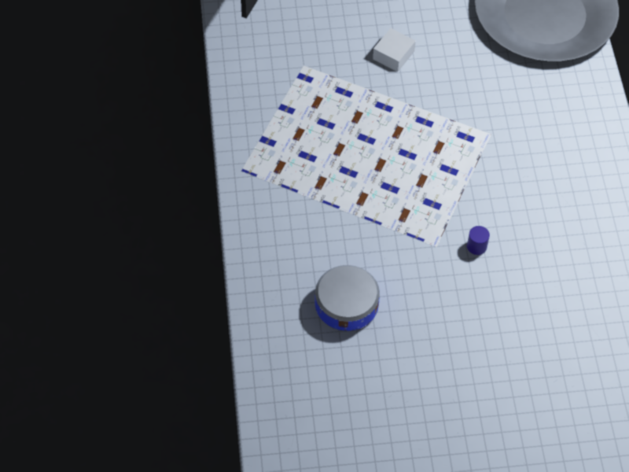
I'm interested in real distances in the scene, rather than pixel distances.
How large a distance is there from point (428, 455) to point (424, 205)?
37.4 cm

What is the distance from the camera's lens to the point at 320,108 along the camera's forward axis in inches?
82.08

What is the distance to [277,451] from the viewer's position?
1798mm

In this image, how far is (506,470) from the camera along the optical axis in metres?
1.79

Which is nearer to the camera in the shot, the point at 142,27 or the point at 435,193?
the point at 435,193

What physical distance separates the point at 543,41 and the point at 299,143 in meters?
0.41

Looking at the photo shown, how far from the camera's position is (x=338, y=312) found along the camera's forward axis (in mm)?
1865

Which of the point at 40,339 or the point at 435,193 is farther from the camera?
the point at 40,339

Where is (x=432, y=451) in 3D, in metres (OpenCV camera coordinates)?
(0.148, 0.270, 1.800)

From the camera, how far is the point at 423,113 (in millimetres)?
2083

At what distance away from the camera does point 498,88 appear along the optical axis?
2.11 m

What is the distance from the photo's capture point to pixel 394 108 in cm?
208.7

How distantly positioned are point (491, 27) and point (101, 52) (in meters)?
1.30

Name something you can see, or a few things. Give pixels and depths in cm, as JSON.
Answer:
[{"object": "block", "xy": [394, 49], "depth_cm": 211.4}, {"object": "can", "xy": [347, 297], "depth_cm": 187.7}]

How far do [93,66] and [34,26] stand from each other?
18.4 centimetres

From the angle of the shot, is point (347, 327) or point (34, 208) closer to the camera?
point (347, 327)

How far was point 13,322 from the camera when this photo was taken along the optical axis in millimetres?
2845

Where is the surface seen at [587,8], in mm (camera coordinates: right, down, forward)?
(416, -346, 2187)
